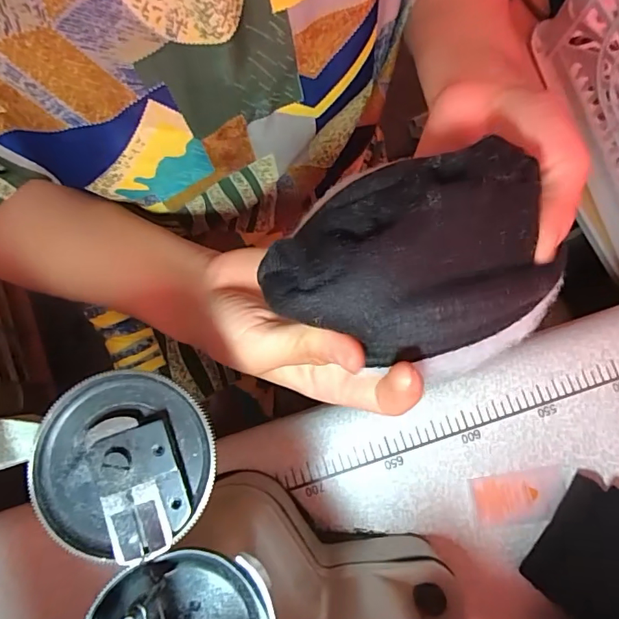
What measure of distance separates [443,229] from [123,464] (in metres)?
0.133

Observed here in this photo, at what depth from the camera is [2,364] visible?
683 millimetres

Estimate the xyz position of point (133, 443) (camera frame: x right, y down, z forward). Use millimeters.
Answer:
(-56, 43, 150)

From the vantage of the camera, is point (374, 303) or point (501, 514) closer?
point (374, 303)

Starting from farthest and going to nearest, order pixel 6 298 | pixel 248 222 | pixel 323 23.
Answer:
pixel 6 298
pixel 248 222
pixel 323 23

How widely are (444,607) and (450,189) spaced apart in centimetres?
19.3

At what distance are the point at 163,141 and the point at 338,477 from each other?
223 mm

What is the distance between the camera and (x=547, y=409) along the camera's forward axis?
295 millimetres

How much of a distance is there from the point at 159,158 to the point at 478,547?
299 millimetres

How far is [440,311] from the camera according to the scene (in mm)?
174

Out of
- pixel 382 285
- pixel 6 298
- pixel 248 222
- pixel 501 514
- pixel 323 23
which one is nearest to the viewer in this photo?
pixel 382 285

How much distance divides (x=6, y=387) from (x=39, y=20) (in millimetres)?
630

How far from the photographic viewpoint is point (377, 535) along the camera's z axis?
282 mm

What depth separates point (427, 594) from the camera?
227mm

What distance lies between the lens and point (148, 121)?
0.250 m

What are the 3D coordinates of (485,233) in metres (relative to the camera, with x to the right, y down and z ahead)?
(0.064, -0.028, 0.172)

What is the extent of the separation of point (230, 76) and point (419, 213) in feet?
0.505

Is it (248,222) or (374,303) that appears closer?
(374,303)

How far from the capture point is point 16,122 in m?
0.226

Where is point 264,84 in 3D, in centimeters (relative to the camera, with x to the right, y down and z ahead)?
(-2.6, -13.1, 27.5)

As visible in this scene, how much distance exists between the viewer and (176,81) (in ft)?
0.795

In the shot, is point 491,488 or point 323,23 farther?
point 491,488

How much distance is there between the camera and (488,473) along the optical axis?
0.947 ft
